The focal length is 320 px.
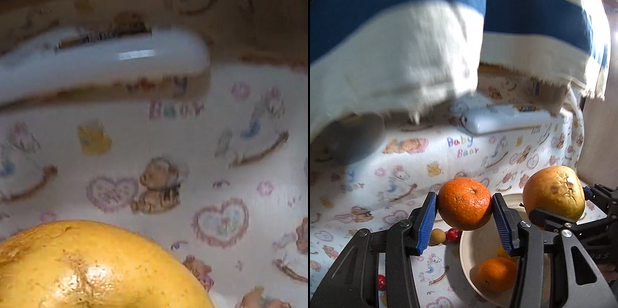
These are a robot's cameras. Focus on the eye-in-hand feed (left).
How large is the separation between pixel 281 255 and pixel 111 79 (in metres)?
0.15

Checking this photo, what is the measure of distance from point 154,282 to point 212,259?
133 mm

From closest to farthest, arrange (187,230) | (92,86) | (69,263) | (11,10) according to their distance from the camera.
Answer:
(69,263)
(92,86)
(187,230)
(11,10)

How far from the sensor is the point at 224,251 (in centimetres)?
19.5

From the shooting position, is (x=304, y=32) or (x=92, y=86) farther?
(x=304, y=32)

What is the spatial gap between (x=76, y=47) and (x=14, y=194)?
0.09 m

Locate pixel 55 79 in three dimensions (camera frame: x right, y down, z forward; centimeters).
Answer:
(-4.1, -3.4, 13.3)

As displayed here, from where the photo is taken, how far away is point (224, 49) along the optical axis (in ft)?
0.58

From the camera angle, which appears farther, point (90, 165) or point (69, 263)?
point (90, 165)

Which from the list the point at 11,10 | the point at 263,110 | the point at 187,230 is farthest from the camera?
the point at 11,10

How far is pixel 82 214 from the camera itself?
0.583ft

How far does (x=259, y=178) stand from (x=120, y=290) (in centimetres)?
13.3

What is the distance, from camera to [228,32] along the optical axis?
9.16 inches

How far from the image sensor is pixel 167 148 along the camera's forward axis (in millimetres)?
166

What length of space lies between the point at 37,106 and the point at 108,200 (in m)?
0.07

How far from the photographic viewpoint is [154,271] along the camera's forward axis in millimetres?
77

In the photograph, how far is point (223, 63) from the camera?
0.16 m

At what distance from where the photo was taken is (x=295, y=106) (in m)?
0.17

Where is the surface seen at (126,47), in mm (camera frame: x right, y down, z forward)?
(-10, -46, 132)

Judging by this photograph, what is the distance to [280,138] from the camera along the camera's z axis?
17.3cm

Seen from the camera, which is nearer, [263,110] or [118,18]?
[263,110]

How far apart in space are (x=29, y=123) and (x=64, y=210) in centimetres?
5.6

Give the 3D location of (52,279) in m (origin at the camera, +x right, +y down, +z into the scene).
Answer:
(-0.024, 0.030, 0.070)
